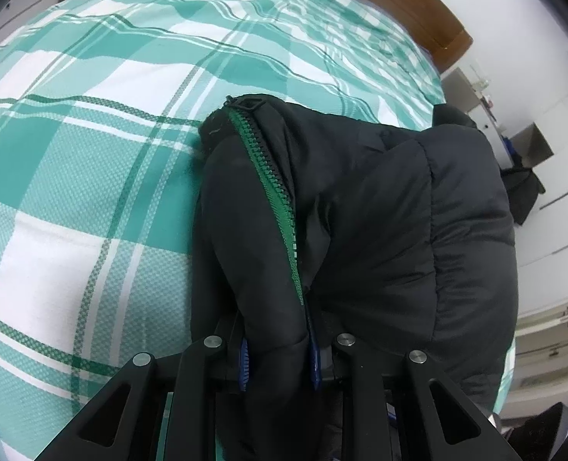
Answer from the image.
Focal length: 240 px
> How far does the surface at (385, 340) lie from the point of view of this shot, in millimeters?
Around 119 millimeters.
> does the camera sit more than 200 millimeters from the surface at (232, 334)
No.
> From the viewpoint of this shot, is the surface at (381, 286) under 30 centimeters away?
Yes.
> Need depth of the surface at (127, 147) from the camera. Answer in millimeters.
Around 131 millimeters.
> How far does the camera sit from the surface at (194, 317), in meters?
Around 0.113 meters.
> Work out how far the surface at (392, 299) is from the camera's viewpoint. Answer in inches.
Around 4.9 inches.
